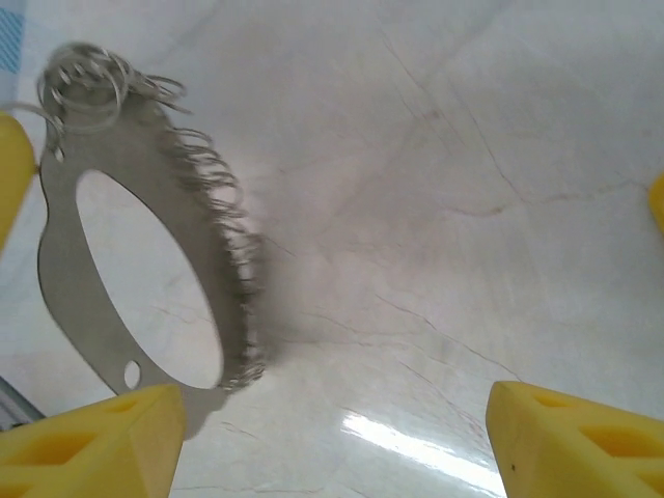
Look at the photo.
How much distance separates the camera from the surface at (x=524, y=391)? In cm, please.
Around 8 centimeters
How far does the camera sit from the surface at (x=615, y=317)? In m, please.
Around 0.14 meters
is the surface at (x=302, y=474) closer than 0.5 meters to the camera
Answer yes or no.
Yes
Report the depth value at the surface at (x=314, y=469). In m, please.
Around 0.21 meters
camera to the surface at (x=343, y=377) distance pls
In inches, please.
Around 8 inches
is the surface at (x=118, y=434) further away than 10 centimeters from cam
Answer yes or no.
No
